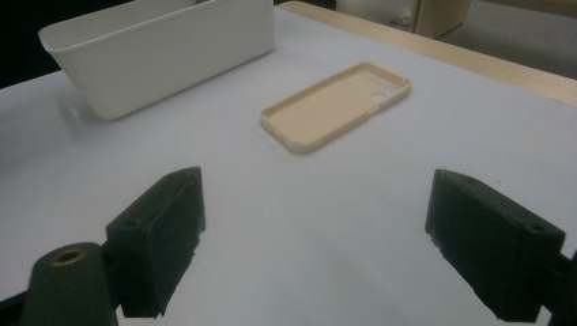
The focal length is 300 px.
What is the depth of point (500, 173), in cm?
25.0
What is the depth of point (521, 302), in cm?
6.7
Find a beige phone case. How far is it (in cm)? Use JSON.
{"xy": [338, 103], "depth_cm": 33.8}
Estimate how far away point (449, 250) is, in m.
0.088
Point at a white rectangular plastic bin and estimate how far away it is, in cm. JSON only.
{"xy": [135, 50], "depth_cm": 32.4}
